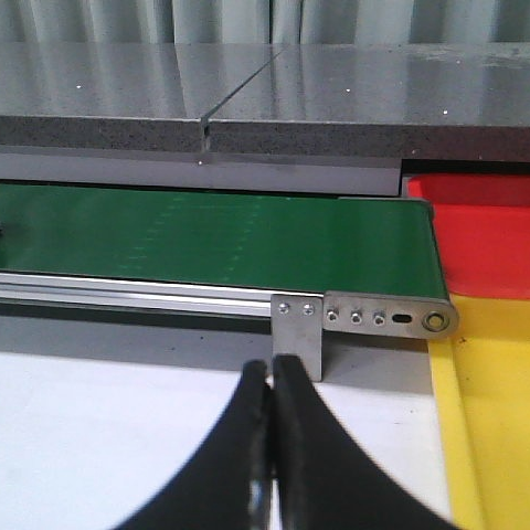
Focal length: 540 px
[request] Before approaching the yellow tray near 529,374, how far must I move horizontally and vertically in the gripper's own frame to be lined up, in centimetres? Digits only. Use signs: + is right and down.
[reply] 17.0, 13.3
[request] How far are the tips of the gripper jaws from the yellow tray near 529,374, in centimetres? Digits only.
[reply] 30.6
